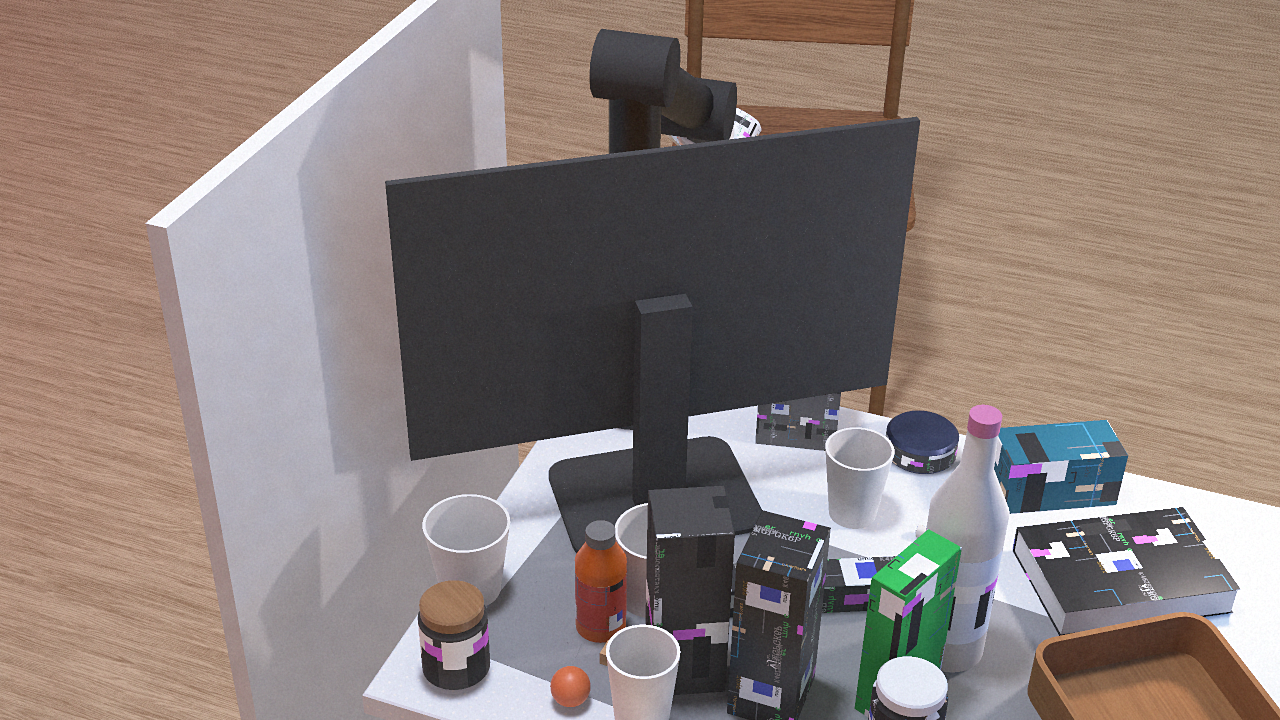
Q: Which has the larger depth value, the bottle @ 600,584 or the can @ 923,441?
A: the can B: the bottle
A: A
Q: Let me know the depth of the cup @ 468,532.
A: 839 centimetres B: 382 centimetres C: 174 centimetres
A: C
Q: How far does the spot at 1152,679 lie from the point of view of this shot?
A: 75 centimetres B: 359 centimetres C: 164 centimetres
A: C
Q: Estimate the camera's range to the spot at 516,711.
A: 326 centimetres B: 160 centimetres
A: B
Q: The spot at 541,112 or the box @ 1059,466: which one is nearer the camera?
A: the box @ 1059,466 B: the spot at 541,112
A: A
Q: camera to the spot at 746,200 distance pls
A: 78 centimetres B: 166 centimetres C: 350 centimetres
A: B
Q: I want to know how far the can @ 923,441 is from the box @ 1059,466.
A: 27 centimetres B: 16 centimetres
A: B
Q: How far off is the spot at 869,555 from whoever took this picture?
A: 179 centimetres B: 87 centimetres
A: A
